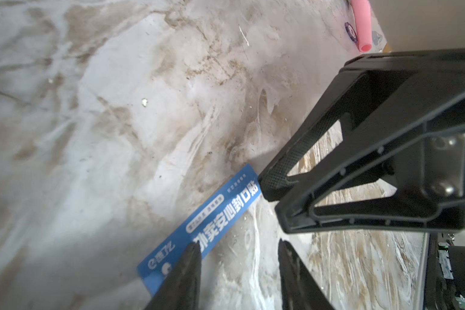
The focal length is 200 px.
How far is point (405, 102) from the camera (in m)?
0.08
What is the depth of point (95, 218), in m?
0.08
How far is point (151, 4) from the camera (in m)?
0.13
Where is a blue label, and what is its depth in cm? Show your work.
Pixel: (210, 221)
Opposite edges: (188, 217), (215, 245)
Apparent size = sqrt((215 - 188)^2 + (245 - 217)^2) = 39 px
Real size: about 2.0 cm
Distance from the camera = focal length * real size / apparent size = 200 * 2.0 / 39 = 10.3 cm
